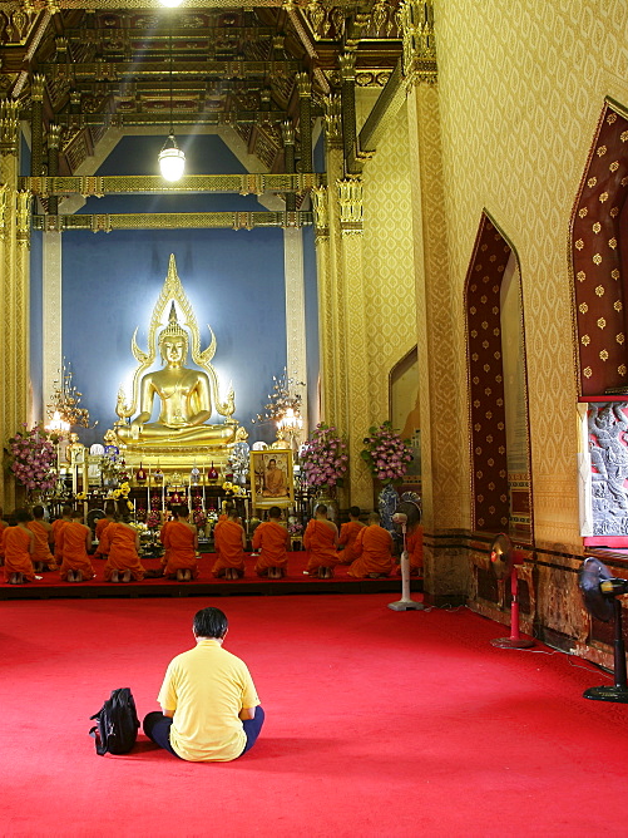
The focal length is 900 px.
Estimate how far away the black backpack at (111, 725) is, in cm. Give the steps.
Edges: (116, 689), (116, 755)
Physical span ≈ 31.6 cm
Span in the image = 755 − 689 = 66 px
Depth = focal length × physical span / span in the image = 900 × 31.6 / 66 = 430.9 cm
